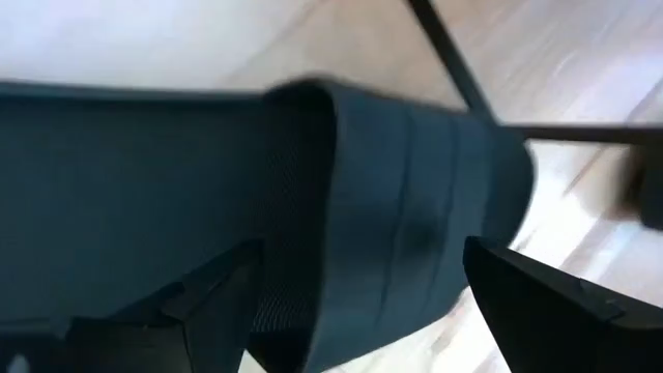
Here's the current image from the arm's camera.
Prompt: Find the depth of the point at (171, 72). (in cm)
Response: 13.1

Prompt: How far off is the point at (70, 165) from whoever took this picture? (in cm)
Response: 12.5

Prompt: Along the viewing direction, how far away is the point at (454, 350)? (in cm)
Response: 21.9

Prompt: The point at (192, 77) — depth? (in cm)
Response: 13.4

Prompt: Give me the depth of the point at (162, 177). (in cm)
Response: 13.8

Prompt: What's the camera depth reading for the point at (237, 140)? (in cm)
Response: 14.5

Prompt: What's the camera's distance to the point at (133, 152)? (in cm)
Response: 13.3

